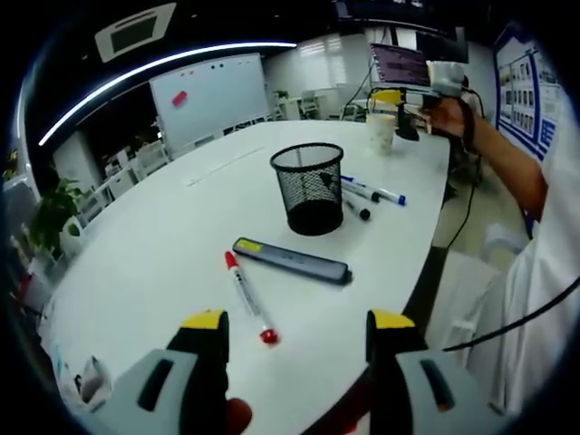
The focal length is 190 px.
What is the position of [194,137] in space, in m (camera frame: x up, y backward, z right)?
(0.587, -1.120, -0.720)

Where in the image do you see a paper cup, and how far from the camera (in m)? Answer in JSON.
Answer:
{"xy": [381, 130], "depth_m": 0.387}

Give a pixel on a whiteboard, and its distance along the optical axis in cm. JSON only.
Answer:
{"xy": [210, 95], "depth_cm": 105.9}

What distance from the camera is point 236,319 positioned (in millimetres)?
172

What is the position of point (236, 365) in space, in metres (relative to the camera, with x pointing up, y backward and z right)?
(-0.134, -0.132, -0.055)

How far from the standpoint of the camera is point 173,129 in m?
0.992

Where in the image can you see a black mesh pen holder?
(313, 188)

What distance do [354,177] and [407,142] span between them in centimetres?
31.5

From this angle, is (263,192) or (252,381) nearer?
(252,381)

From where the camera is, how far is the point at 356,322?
15.1 cm

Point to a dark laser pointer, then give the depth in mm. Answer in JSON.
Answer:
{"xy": [292, 261], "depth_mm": 208}

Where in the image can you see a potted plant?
[54,213]

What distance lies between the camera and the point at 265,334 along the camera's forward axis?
0.145 meters

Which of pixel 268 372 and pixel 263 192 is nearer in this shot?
pixel 268 372

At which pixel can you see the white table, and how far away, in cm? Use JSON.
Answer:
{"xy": [181, 245], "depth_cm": 28.6}

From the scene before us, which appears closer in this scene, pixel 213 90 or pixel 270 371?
pixel 270 371

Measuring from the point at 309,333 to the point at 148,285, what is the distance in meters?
0.257

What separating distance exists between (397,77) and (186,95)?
1284 mm

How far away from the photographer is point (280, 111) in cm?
375.5

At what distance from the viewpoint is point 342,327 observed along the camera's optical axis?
0.150 meters

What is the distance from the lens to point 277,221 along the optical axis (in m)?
0.289

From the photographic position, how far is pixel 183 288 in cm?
21.2

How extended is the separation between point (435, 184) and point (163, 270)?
507 mm
